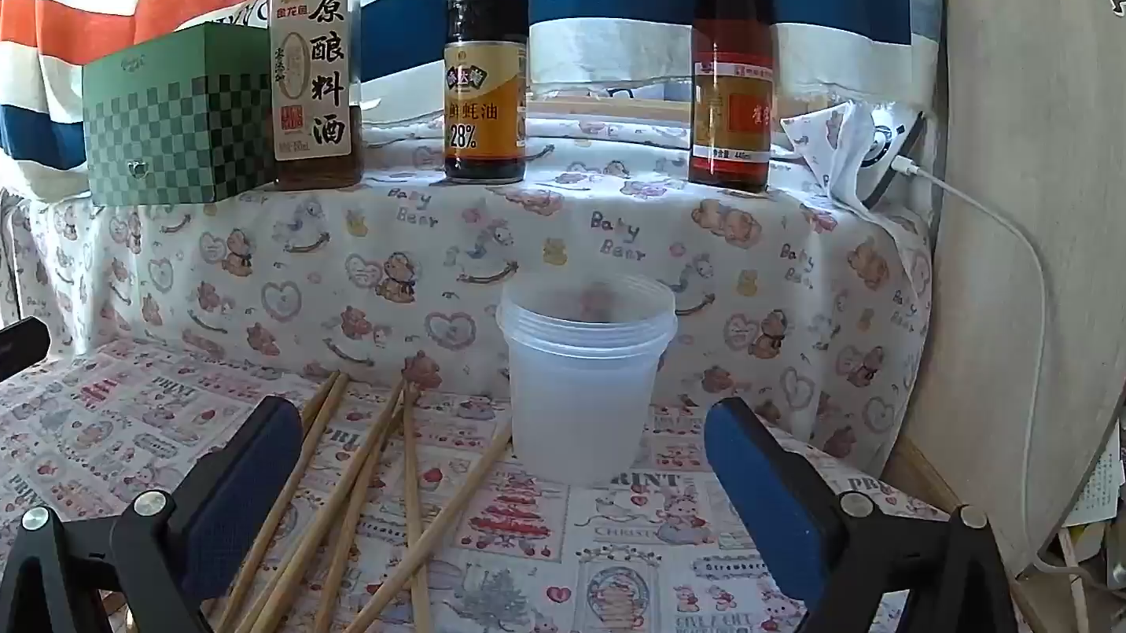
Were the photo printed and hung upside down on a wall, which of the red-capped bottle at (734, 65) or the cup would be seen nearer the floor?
the red-capped bottle

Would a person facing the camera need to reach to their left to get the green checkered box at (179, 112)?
no

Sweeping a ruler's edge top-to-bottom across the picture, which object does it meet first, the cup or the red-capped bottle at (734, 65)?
the red-capped bottle

